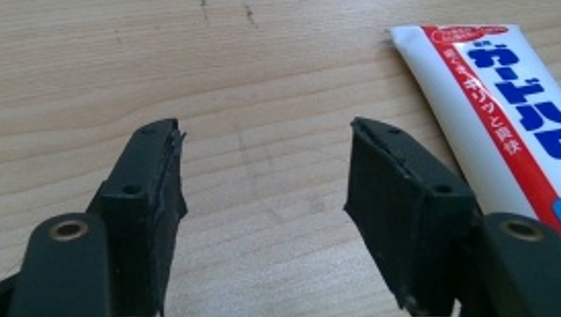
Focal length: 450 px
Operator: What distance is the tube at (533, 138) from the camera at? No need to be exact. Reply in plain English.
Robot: Somewhere near 0.16 metres.
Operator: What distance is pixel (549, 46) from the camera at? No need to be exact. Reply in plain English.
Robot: Somewhere near 0.23 metres.
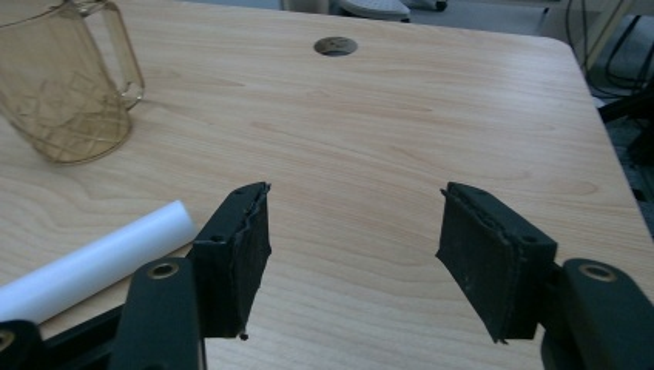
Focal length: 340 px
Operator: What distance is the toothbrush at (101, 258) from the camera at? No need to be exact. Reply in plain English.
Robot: Somewhere near 0.17 metres.
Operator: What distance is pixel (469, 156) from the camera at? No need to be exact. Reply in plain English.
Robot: Somewhere near 0.25 metres.
